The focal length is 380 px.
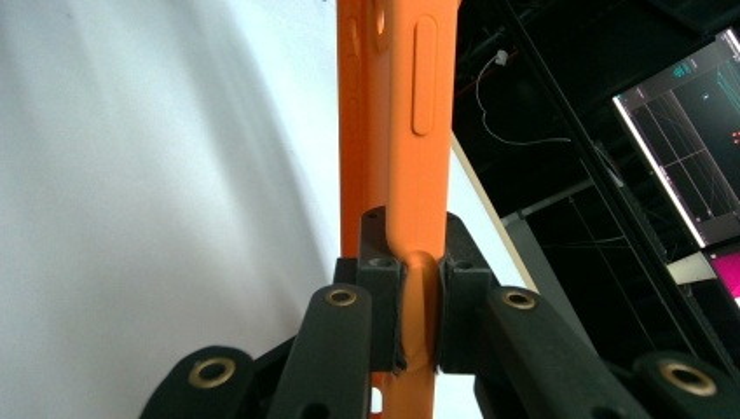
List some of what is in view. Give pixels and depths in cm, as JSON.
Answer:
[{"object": "orange phone case", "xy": [397, 131], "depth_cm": 6.9}, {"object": "lit screen", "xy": [690, 131], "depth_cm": 114.8}]

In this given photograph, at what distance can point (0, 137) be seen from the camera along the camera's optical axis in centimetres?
11.3

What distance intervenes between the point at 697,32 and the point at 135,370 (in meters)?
1.564

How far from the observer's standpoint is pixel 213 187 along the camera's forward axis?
0.160 meters

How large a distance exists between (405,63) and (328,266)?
0.137m

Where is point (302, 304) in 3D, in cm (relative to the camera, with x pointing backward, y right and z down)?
(-16.7, -3.0, 4.2)

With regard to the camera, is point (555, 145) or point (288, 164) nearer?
point (288, 164)

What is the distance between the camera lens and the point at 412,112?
68mm

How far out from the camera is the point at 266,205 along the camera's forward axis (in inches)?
6.97

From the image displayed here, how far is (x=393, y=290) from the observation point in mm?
72

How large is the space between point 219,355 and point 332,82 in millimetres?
248

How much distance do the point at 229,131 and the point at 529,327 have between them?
0.531ft

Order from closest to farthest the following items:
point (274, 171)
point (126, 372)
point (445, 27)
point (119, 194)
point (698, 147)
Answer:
point (445, 27) < point (126, 372) < point (119, 194) < point (274, 171) < point (698, 147)

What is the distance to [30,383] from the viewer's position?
94 millimetres

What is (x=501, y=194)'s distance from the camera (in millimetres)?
1526

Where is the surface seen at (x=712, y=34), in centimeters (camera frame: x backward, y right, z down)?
(-110.2, 99.9, -51.1)

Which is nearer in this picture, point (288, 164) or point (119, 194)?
point (119, 194)

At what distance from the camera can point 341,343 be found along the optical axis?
0.057 meters
